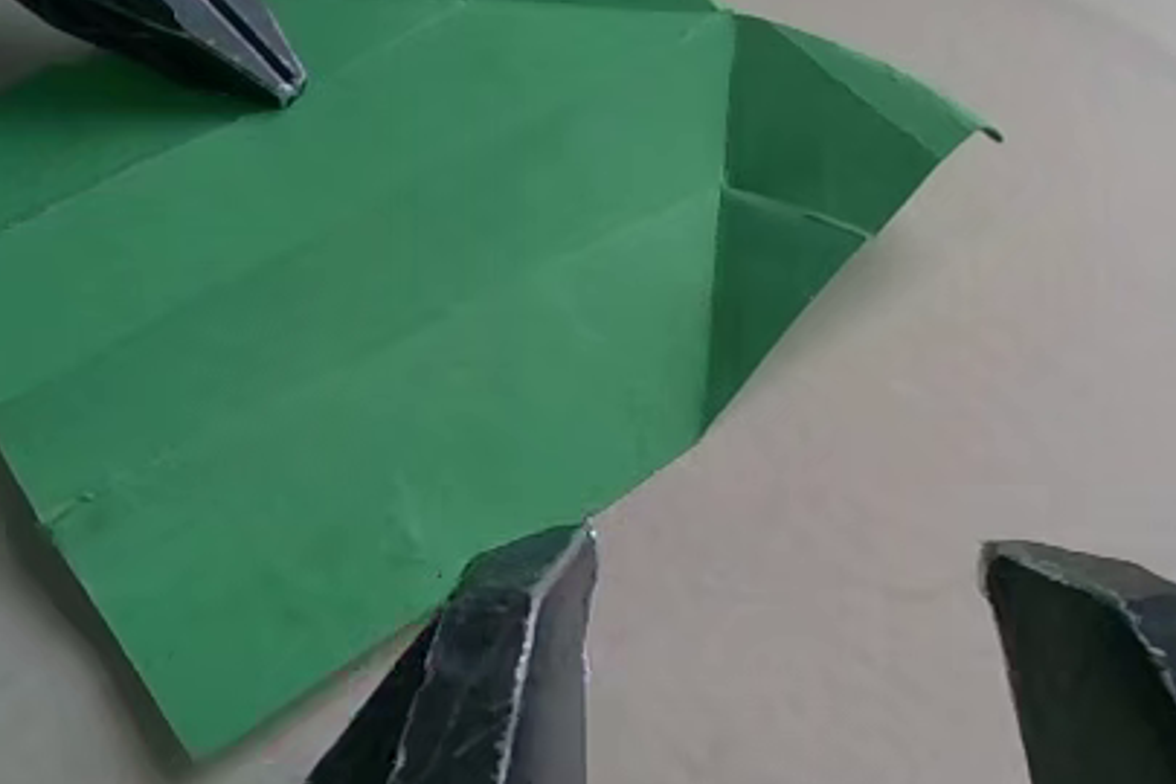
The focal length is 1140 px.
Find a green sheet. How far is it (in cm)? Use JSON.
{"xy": [303, 352], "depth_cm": 17.1}
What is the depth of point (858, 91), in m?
0.193
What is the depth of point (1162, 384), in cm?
16.0
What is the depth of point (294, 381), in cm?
16.8
